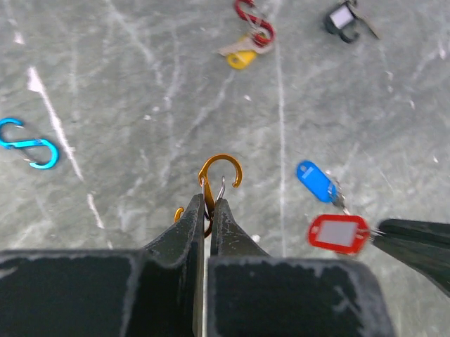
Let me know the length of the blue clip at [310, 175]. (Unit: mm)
Probably 50 mm.
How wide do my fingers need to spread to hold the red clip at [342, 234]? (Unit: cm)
Just about 2.0 cm.
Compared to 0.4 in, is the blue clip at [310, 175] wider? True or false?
True.
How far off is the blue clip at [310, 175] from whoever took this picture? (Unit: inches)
The camera is 10.4 in from the blue clip at [310, 175].
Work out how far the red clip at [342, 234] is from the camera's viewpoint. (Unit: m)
0.149 m, roughly.
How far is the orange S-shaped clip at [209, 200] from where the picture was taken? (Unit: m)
About 0.135 m.
